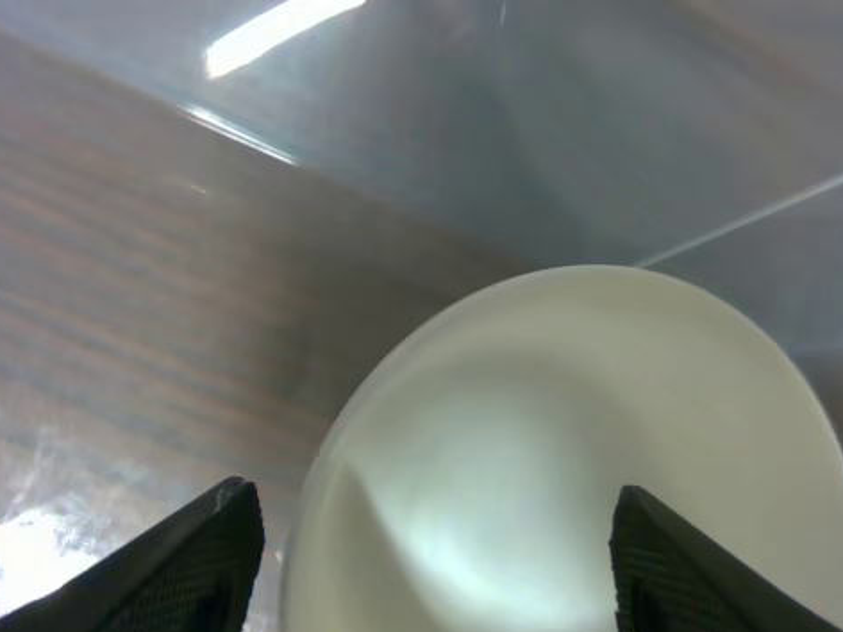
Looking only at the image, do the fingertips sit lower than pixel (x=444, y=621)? no
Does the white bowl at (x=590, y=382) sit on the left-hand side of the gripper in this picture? no
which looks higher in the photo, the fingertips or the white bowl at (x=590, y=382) the white bowl at (x=590, y=382)
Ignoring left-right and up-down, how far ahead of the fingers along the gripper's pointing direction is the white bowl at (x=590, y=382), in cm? approx. 5.7 cm
